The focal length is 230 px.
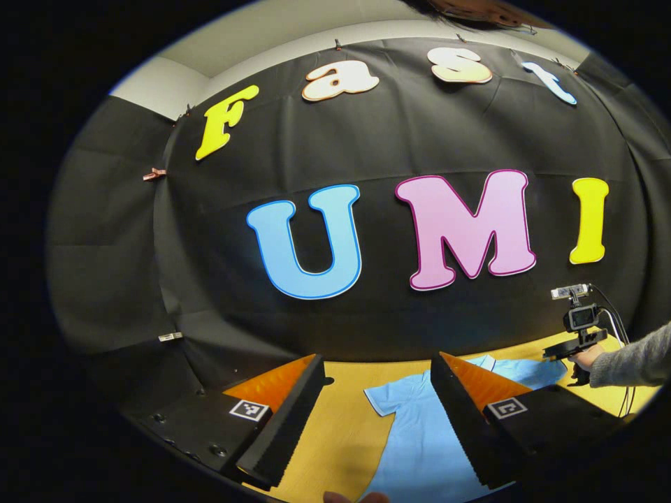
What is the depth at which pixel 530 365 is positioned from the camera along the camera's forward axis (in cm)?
37.2

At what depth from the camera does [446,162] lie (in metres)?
0.457

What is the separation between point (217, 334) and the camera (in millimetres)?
692

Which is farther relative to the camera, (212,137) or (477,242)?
(212,137)

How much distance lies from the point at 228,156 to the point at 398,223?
58.8cm

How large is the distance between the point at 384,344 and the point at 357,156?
61.8 centimetres

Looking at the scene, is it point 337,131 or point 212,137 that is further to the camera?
point 212,137

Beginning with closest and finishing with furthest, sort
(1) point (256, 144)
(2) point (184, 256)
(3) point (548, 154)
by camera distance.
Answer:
(3) point (548, 154) → (1) point (256, 144) → (2) point (184, 256)

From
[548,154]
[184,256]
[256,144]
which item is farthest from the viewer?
[184,256]

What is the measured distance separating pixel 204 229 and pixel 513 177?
3.151 feet

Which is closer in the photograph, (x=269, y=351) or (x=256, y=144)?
(x=256, y=144)

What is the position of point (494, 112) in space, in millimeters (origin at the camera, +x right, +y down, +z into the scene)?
(401, -444, 374)

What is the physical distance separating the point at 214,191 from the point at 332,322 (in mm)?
614

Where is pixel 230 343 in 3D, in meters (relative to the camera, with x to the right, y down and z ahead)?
(-0.402, 0.369, 0.694)

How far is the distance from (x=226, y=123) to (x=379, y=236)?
70.4 cm

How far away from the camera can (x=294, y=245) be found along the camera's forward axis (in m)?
0.610

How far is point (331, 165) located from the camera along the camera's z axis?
1.767 ft

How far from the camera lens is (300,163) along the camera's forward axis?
0.558 metres

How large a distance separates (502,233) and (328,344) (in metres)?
0.649

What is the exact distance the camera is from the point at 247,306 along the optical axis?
709mm

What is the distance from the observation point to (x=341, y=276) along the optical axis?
591 millimetres

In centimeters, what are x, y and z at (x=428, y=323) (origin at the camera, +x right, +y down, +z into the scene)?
(26.0, 23.4, 56.6)

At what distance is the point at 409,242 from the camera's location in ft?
1.720
